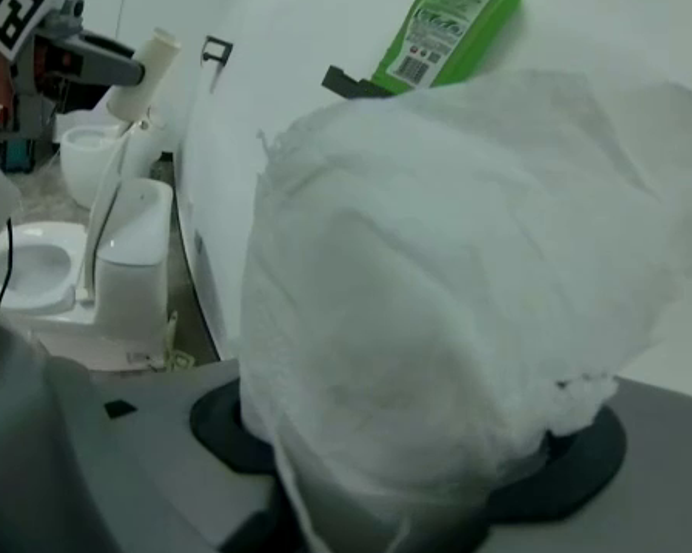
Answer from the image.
Please identify which of the spot at pixel x=196, y=207 and the spot at pixel x=393, y=70 is nearest the camera. the spot at pixel x=393, y=70
Please identify which of the spot at pixel x=503, y=45 and the spot at pixel x=185, y=234 is nearest the camera. the spot at pixel x=503, y=45
Please identify which of the spot at pixel x=213, y=56 and the spot at pixel x=526, y=76 is nearest the camera. the spot at pixel x=526, y=76
How far does the camera sit from the spot at pixel x=285, y=30 (cm)? about 36.2 centimeters
For the log: distance between the spot at pixel x=393, y=70 and the spot at pixel x=213, y=56 (cm)? about 112.4 centimeters
Please estimate how far the spot at pixel x=526, y=76 lies from the spot at pixel x=285, y=30. [cm] about 55.5 centimeters
